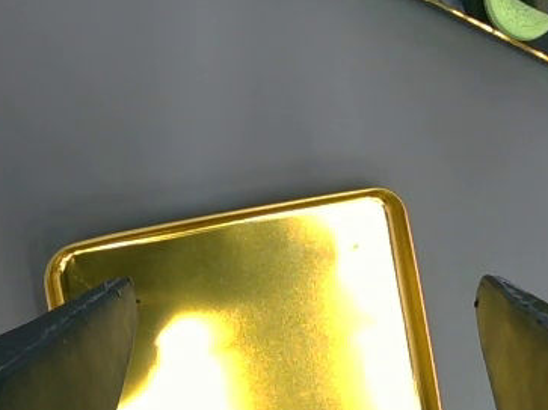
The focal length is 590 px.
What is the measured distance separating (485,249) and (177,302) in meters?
0.168

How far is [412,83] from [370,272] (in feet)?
0.334

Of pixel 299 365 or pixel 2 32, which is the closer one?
pixel 2 32

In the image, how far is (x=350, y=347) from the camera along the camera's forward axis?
0.989 ft

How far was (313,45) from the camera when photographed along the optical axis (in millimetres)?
298

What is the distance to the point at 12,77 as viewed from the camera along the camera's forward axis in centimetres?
26.9

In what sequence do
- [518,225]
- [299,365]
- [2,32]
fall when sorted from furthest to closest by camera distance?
1. [518,225]
2. [299,365]
3. [2,32]

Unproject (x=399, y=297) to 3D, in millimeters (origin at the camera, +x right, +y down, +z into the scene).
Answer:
(66, 49, 307)

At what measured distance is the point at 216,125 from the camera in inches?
11.34

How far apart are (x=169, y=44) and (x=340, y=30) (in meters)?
0.086

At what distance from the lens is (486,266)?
320 millimetres

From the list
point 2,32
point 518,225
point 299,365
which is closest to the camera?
point 2,32

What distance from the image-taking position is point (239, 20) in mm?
290

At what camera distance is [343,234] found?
301 millimetres

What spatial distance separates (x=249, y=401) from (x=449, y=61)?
0.676 ft

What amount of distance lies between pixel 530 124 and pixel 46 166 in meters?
0.255

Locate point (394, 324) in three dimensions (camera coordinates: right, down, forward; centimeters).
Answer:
(6.4, 6.3, 30.6)

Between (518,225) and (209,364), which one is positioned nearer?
(209,364)

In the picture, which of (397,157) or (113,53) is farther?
(397,157)

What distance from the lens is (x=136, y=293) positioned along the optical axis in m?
0.280

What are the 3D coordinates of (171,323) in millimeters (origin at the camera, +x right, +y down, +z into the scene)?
(-49, 57, 283)

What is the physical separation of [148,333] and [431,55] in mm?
203

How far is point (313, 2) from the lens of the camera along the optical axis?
0.977ft
